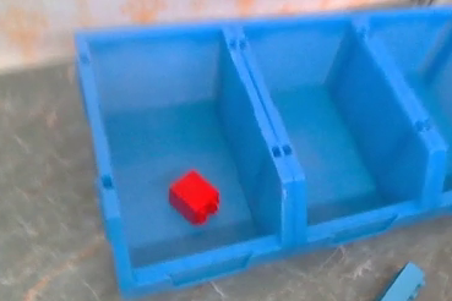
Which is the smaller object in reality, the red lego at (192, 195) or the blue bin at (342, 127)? The red lego
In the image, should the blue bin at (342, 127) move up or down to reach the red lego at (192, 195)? Down
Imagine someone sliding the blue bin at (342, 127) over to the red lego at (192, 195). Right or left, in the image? Left
